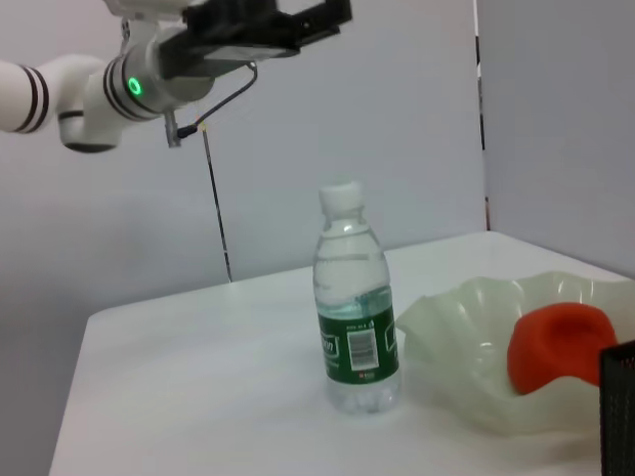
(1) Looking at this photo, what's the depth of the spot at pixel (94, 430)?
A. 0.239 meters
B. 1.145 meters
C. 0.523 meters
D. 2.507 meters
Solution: C
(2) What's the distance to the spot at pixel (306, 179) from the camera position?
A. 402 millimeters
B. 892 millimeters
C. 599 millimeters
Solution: B
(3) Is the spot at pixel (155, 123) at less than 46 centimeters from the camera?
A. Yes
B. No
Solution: B
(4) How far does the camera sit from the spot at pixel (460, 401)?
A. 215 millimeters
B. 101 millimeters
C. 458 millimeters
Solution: C
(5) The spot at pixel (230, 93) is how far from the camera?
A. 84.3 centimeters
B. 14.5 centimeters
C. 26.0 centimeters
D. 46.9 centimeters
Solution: A
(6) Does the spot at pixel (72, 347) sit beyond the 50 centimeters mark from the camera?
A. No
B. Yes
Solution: B
